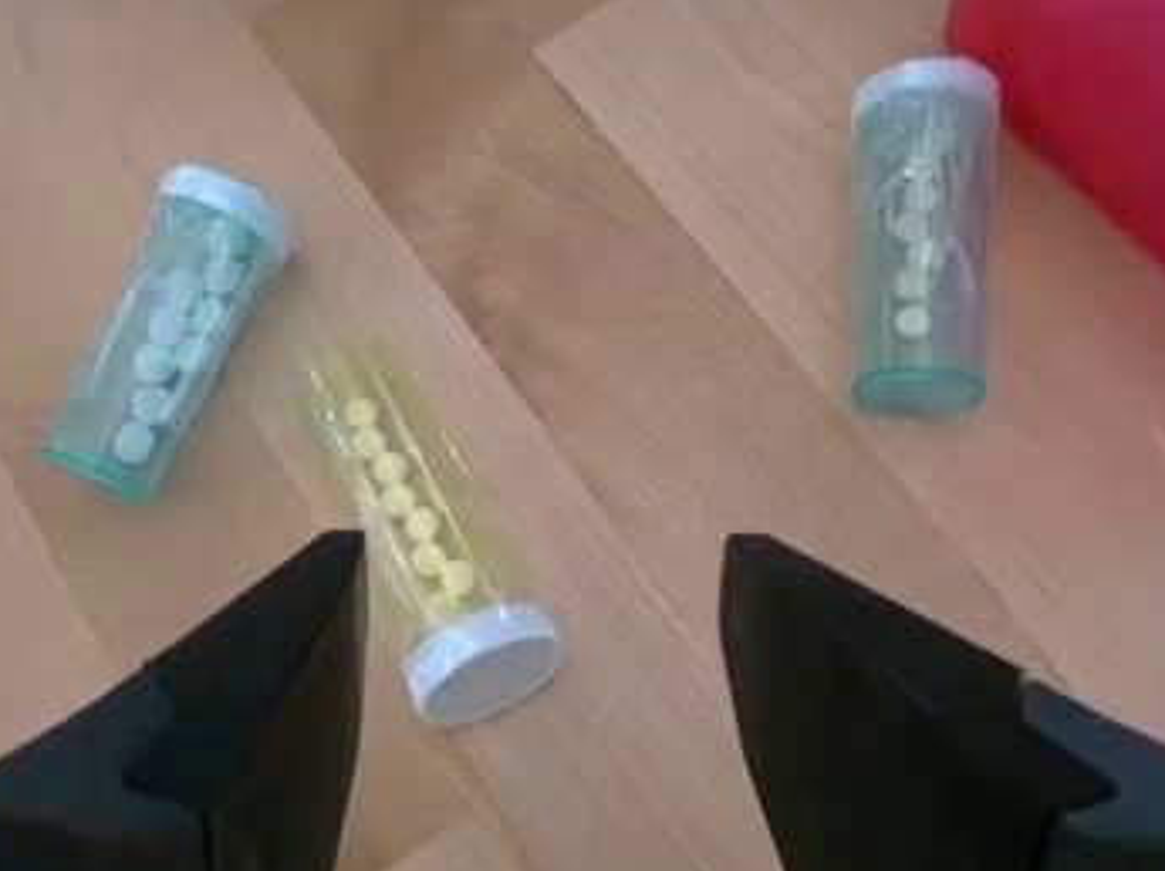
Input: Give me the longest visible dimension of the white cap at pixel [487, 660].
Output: about 27 millimetres
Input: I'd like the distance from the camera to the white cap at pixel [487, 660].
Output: about 184 millimetres
